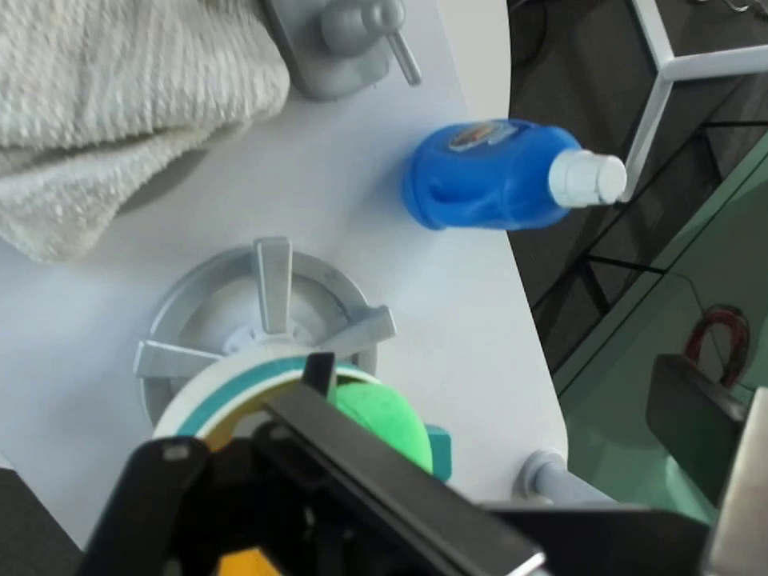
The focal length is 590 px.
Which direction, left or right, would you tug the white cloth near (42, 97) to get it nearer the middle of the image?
Right
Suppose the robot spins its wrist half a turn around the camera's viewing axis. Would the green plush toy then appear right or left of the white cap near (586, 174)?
Right
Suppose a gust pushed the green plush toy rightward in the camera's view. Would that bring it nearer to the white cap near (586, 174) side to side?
Yes
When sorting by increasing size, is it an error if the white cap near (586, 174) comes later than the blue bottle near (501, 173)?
Yes
